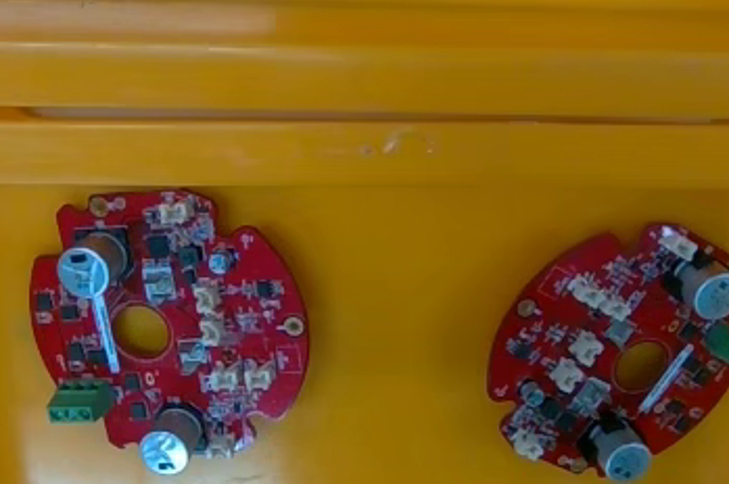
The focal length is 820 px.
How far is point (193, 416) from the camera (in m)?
0.266
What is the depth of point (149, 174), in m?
0.188
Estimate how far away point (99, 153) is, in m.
0.185
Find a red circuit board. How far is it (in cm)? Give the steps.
Location: (558, 364)
Edges: (487, 376), (707, 326)
Size in pixels = √((707 − 487)² + (376 − 326)²) = 226 px
Physical size ≈ 7.5 cm
Depth = focal length × physical size ÷ size in pixels = 820 × 7.5 ÷ 226 = 27.2 cm
